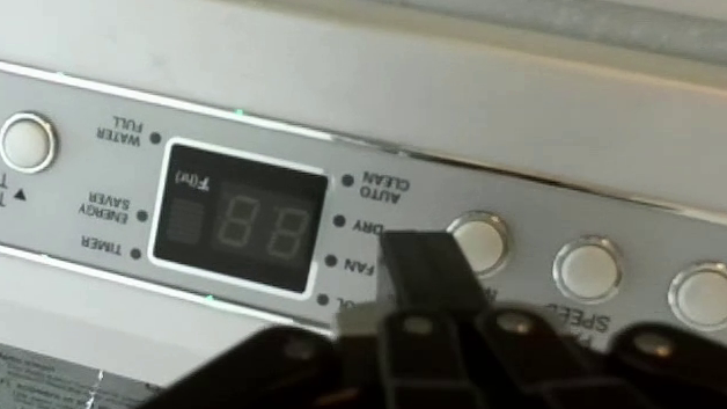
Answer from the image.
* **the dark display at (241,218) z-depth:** 0.208 m.
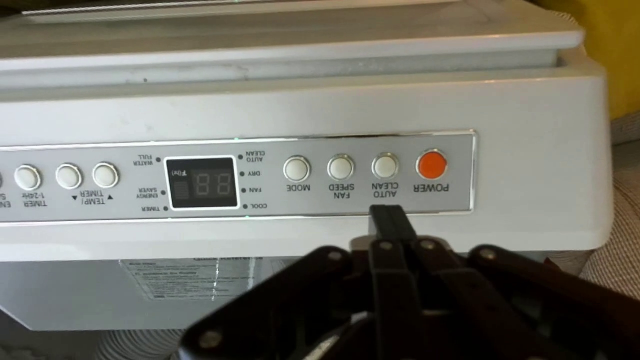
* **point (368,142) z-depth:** 0.210 m.
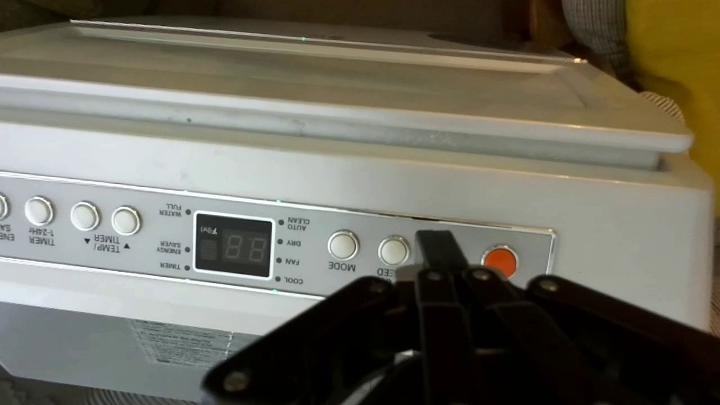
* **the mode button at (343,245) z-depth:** 0.208 m.
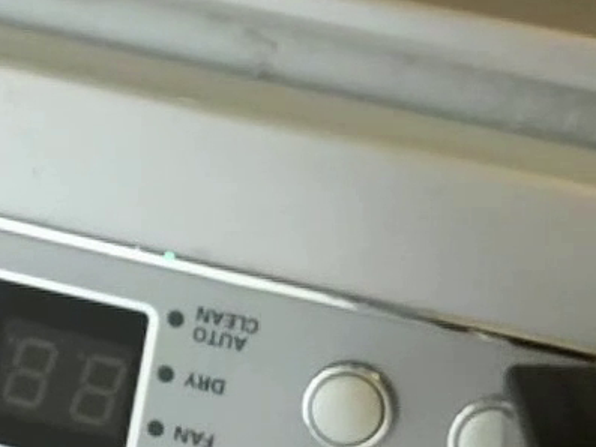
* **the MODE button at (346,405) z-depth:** 0.187 m.
